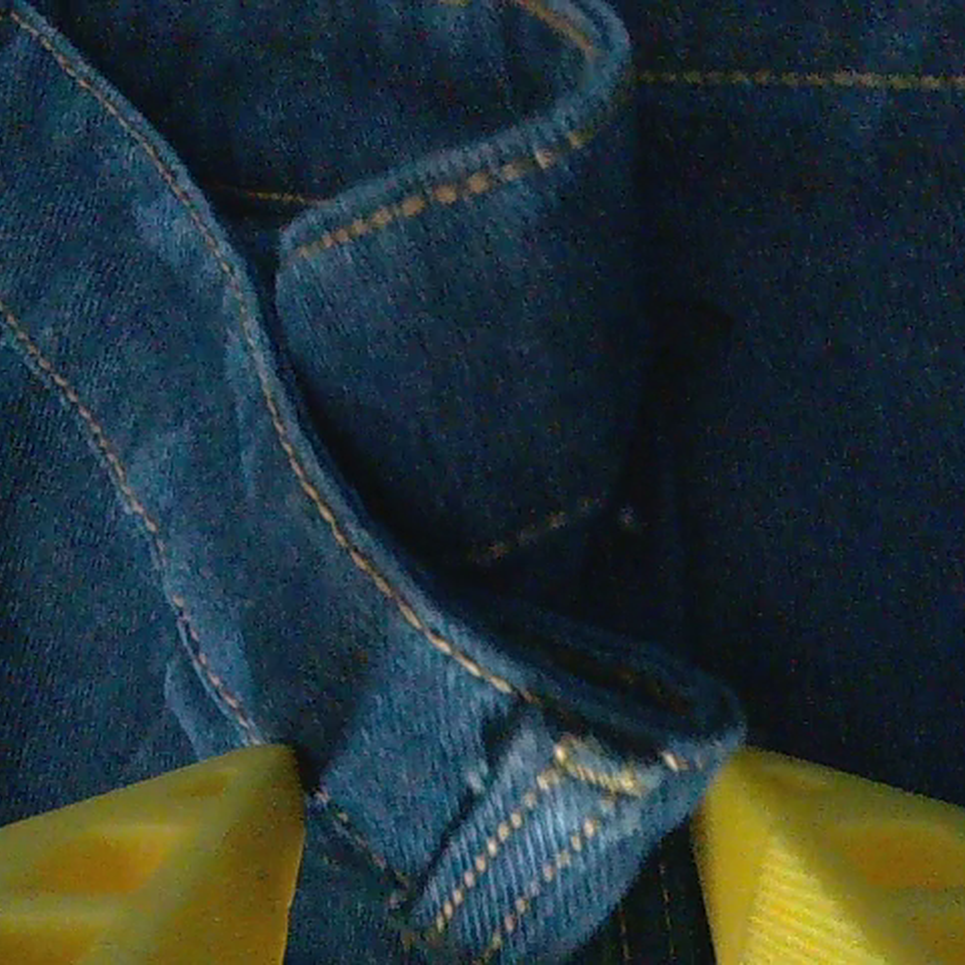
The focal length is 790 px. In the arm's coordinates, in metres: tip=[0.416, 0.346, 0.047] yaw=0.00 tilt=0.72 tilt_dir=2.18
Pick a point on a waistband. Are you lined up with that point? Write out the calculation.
Waistband: at (441, 664)
Spot straight below the gripper: (495, 782)
Gap right in the picture ≈ 0.003 m
Gap up in the picture ≈ 0.016 m
Picture right, in the arm's axes = (cos(yaw), sin(yaw)) = (cos(0.00), sin(0.00)) = (1.000, 0.000)
Picture up, in the arm's axes = (-sin(yaw), cos(yaw)) = (0.000, 1.000)
Move = gap right × picture right + gap up × picture up = 0.003 × (1.000, 0.000) + 0.016 × (0.000, 1.000) = (0.003, 0.016) m
Target = tip + move = (0.416, 0.346) + (0.003, 0.016) = (0.419, 0.362) m
Distance to move = √(0.003² + 0.016²) = 0.016 m
Lined up (within 0.02 m)? 0.016 < 0.02, so yes
